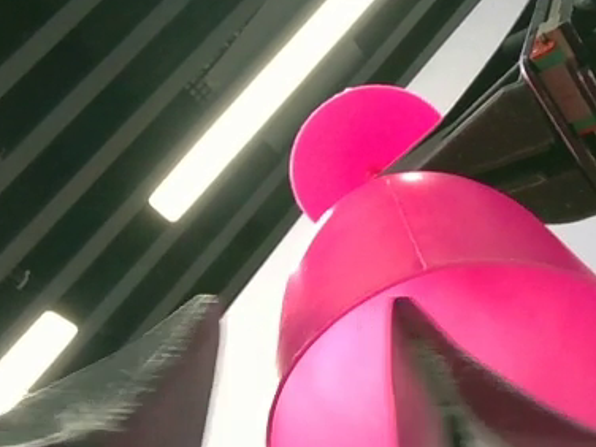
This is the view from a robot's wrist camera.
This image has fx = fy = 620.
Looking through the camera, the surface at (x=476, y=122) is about 0.20 metres away.
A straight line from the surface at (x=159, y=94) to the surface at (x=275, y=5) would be 0.47 metres long.
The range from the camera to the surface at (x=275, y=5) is 1.91 metres.
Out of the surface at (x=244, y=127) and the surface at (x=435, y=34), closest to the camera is the surface at (x=244, y=127).
